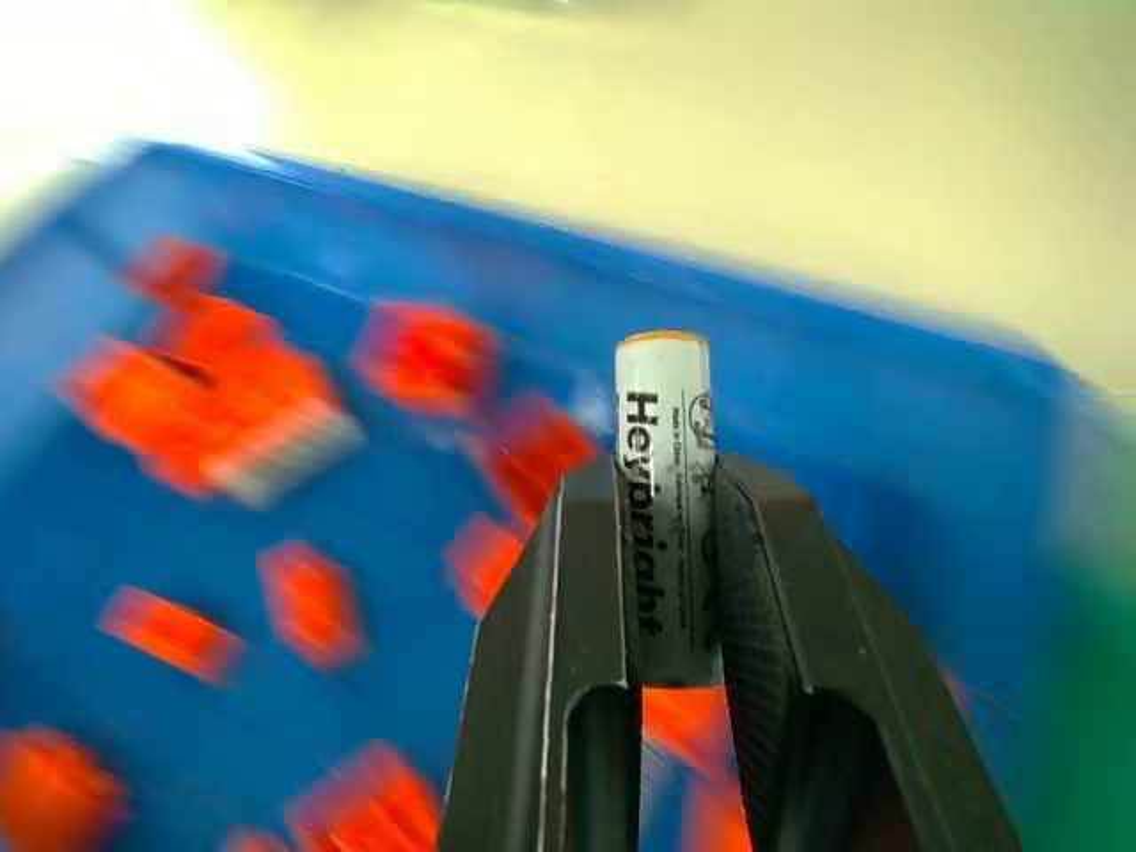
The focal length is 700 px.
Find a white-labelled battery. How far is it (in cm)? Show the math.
Location: (664, 425)
Edge pixels: (662, 332), (671, 685)
Size in the image = sqrt((671 - 662)**2 + (685 - 332)**2) = 353 px
Real size ~ 4.5 cm
Distance = focal length * real size / size in the image = 700 * 4.5 / 353 = 8.9 cm
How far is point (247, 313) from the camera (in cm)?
27.3
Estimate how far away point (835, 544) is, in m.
0.070
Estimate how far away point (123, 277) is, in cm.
29.5
